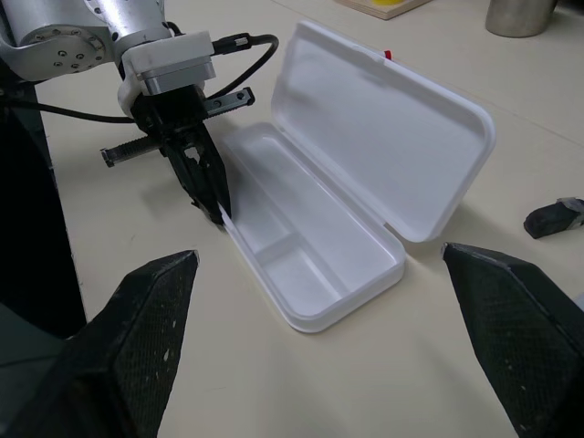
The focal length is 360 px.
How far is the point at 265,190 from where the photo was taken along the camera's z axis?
29.7 centimetres

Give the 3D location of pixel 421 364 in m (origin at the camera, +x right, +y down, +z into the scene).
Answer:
(0.073, 0.078, 0.196)

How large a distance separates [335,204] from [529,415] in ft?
0.719

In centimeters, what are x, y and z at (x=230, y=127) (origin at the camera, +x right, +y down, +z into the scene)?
(-5.8, -9.7, 36.5)

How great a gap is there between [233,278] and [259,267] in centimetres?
2.1

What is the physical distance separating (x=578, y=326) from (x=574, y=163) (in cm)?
30.4

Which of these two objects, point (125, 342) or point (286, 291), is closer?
point (125, 342)

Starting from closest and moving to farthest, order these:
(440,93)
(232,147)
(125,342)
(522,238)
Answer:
(125,342)
(440,93)
(522,238)
(232,147)

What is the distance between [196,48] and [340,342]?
0.648 ft

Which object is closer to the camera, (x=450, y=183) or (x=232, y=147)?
(x=450, y=183)

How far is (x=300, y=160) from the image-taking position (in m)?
0.317

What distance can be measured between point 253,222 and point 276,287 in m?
0.061

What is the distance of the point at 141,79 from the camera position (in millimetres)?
220

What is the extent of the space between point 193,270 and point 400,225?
169 millimetres

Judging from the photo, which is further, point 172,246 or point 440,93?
point 172,246

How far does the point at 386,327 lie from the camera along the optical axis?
0.214m

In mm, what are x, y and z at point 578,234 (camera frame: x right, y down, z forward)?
(200, 8, 244)

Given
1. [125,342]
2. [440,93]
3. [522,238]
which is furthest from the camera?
[522,238]

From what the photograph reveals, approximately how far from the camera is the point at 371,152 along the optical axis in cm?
24.2

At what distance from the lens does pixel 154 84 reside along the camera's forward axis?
0.219 meters

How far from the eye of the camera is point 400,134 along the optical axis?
8.68 inches

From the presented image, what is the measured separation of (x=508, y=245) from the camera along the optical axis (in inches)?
9.51

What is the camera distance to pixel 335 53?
0.255 metres
